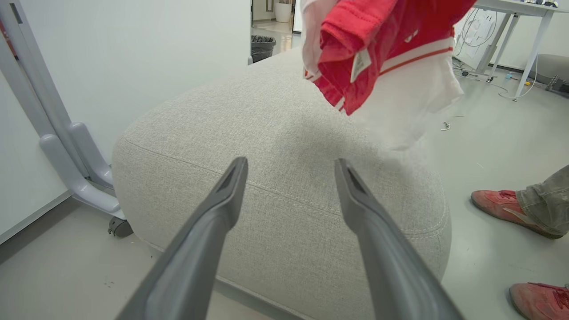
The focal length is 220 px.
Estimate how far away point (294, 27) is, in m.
3.62
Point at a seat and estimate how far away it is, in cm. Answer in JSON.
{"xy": [266, 133], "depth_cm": 32.9}
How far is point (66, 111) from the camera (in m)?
0.50
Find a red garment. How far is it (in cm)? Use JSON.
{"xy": [364, 44], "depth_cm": 14.8}
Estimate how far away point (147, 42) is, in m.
0.65
